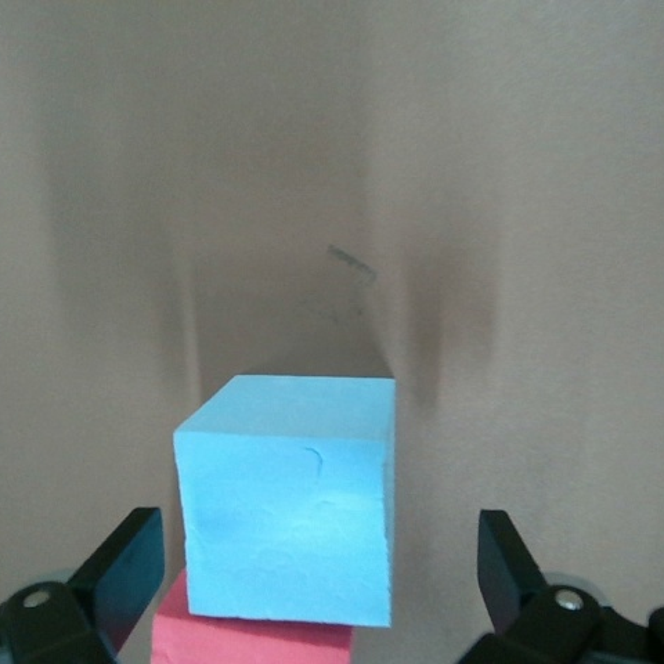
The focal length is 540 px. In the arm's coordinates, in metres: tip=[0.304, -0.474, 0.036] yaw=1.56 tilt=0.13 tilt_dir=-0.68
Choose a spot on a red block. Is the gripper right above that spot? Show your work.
Red block: at (253, 643)
Spot straight below the gripper: (320, 540)
Error right in the picture ~ -0.016 m
Error up in the picture ~ -0.018 m
Picture right, in the arm's axes = (cos(yaw), sin(yaw)) = (cos(1.56), sin(1.56)) = (0.011, 1.000)
Picture up, in the arm's axes = (-sin(yaw), cos(yaw)) = (-1.000, 0.011)
Move = error right * picture right + error up * picture up = -0.016 * (0.011, 1.000) + (-0.018) * (-1.000, 0.011) = (0.018, -0.016) m
Goal = tip + move = (0.304, -0.474) + (0.018, -0.016) = (0.322, -0.490) m
Distance to move = sqrt(0.018**2 + (-0.016)**2) = 0.024 m
Lined up (within 0.02 m)? 0.024 >= 0.02, so no
